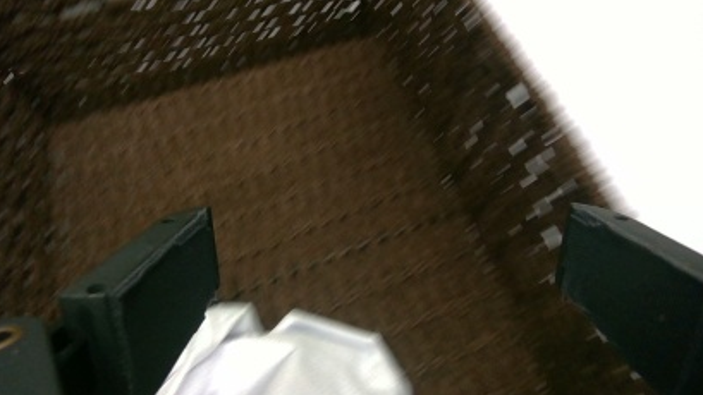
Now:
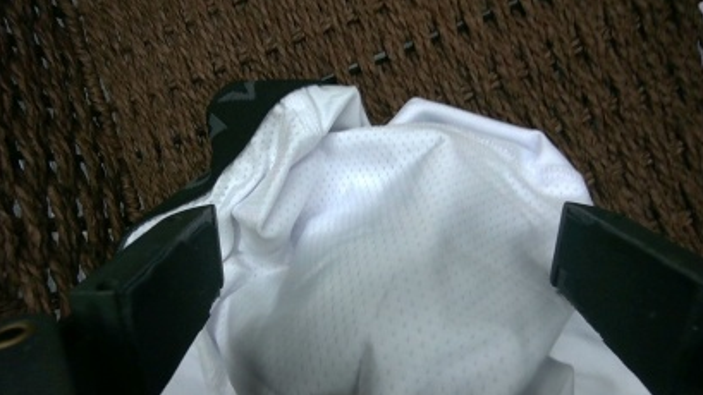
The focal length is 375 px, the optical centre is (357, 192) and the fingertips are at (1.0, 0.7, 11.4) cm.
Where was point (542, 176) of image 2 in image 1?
[370, 373]
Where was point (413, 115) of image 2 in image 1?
[288, 325]
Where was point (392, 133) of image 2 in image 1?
[264, 344]
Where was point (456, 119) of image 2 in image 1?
[317, 328]
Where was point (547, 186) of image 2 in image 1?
[372, 381]
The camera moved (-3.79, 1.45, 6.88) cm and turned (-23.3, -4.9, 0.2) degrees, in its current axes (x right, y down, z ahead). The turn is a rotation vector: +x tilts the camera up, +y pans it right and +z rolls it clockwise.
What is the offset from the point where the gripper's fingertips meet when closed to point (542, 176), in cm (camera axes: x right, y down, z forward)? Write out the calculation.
In image 1: (370, 373)
Lens distortion: small
Corrected for the turn = (370, 373) rotated by (23.3, 4.9, -0.2) degrees = (400, 209)
Parallax in x = 400 - 542 = -142 px
Pixels from centre = 400 - 357 = 43 px
Depth = (focal length * move right - pixels from centre * move ahead) / parallax = (375 * (-3.79) - 43 * 6.88) / (-142) = (-1421.25 - 295.84) / (-142) = -1717.09 / (-142) = 12.1 cm
Right of the camera = (x - centre x) * depth / focal length = (542 - 357) * 12.1 / 375 = 6.0 cm
Down from the camera = (y - centre y) * depth / focal length = (176 - 192) * 12.1 / 375 = -0.5 cm
Offset = (right, down, depth) - fingertips = (6.0, -0.5, 12.1) - (1.0, 0.7, 11.4) = (5.0, -1.2, 0.7) cm
Is that point where the fingertips would close? no
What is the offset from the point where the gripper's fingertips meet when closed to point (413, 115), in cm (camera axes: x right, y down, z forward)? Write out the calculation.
In image 1: (288, 325)
Lens distortion: small
Corrected for the turn = (288, 325) rotated by (23.3, 4.9, -0.2) degrees = (324, 167)
Parallax in x = 324 - 413 = -89 px
Pixels from centre = 324 - 357 = -33 px
Depth = (focal length * move right - pixels from centre * move ahead) / parallax = (375 * (-3.79) - (-33) * 6.88) / (-89) = (-1421.25 - (-227.04)) / (-89) = -1194.21 / (-89) = 13.4 cm
Right of the camera = (x - centre x) * depth / focal length = (413 - 357) * 13.4 / 375 = 2.0 cm
Down from the camera = (y - centre y) * depth / focal length = (115 - 192) * 13.4 / 375 = -2.8 cm
Offset = (right, down, depth) - fingertips = (2.0, -2.8, 13.4) - (1.0, 0.7, 11.4) = (1.0, -3.5, 2.0) cm
Is that point where the fingertips would close? no
